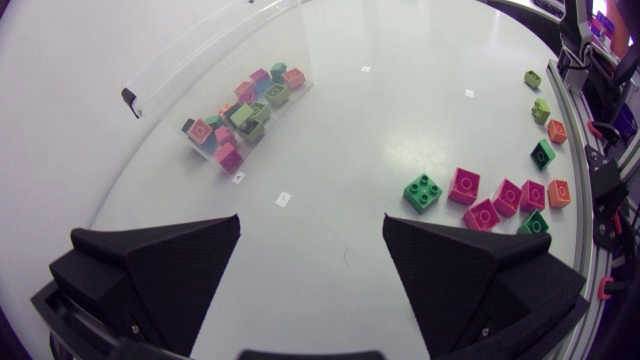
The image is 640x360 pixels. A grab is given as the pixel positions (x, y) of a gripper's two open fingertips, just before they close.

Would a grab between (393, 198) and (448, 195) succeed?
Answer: No

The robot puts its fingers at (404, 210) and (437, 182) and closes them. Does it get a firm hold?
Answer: Yes

